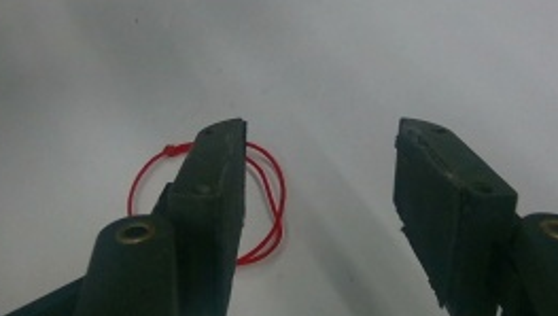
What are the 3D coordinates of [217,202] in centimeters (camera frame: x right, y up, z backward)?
(-1.0, -0.7, -7.3)

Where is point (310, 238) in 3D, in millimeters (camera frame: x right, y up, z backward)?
(10, -25, -148)

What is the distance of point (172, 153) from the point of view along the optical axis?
0.551ft

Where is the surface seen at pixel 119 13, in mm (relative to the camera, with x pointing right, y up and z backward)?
(-71, 65, -202)

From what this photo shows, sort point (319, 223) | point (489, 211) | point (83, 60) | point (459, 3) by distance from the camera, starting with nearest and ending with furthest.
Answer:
point (489, 211) < point (319, 223) < point (459, 3) < point (83, 60)

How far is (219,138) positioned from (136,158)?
8.9cm

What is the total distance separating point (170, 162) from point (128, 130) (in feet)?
0.08

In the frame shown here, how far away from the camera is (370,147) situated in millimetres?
156

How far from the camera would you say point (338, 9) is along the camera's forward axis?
0.18m

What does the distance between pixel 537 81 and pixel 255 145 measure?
3.90 inches

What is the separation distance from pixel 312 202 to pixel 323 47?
0.06 m

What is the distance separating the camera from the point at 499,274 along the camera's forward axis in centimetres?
7.3

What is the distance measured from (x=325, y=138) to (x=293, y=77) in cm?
2.9

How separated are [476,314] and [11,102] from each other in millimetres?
192

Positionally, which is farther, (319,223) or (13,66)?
(13,66)

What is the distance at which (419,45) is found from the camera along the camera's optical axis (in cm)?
16.8

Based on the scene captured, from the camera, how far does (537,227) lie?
2.76 inches

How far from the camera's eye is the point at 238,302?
0.14 meters

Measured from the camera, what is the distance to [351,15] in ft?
0.59

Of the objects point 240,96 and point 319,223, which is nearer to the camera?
point 319,223

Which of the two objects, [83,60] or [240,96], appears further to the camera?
[83,60]

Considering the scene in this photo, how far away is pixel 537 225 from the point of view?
7.0 cm

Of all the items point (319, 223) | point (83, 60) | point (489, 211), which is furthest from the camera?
point (83, 60)
